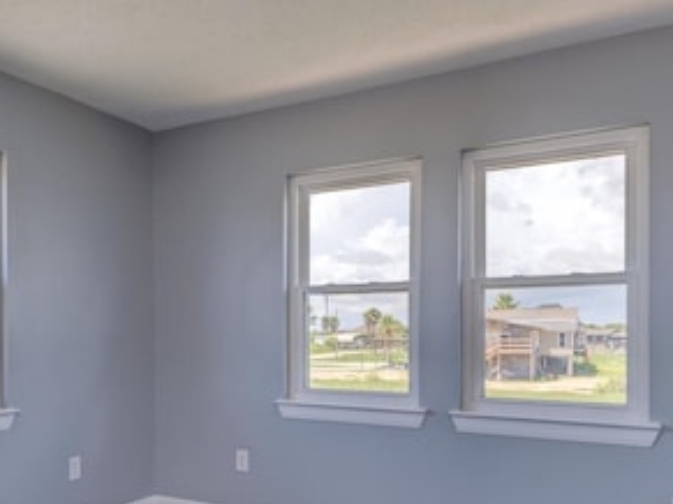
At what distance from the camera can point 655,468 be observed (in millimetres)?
3079

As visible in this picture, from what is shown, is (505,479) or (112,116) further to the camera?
(112,116)

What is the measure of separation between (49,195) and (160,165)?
3.06 feet

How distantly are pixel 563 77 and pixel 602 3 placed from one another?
426 mm

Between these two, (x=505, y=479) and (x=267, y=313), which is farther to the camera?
(x=267, y=313)

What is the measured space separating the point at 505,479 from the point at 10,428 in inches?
94.6

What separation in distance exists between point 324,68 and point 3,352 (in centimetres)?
210

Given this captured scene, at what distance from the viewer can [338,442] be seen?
367 centimetres

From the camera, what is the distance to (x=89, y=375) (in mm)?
3685

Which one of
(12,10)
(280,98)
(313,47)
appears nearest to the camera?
(12,10)

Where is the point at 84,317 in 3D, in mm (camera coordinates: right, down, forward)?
(-1427, 367, 3689)

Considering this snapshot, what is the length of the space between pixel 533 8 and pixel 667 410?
172 cm

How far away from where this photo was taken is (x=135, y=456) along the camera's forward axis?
3967 millimetres

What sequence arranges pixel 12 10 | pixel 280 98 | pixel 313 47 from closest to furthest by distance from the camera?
pixel 12 10, pixel 313 47, pixel 280 98

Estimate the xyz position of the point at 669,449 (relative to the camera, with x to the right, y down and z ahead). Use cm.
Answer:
(135, 84, 307)

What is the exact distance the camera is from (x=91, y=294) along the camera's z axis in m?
3.75

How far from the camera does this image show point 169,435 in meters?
4.11

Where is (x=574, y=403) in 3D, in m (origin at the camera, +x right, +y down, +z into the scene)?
(1.04, 0.70, 3.27)

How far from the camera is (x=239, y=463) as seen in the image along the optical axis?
3899 mm

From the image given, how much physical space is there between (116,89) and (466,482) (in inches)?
105

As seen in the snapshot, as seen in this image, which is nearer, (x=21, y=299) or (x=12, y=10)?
(x=12, y=10)

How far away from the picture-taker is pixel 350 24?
305 centimetres

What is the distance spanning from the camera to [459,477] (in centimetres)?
339
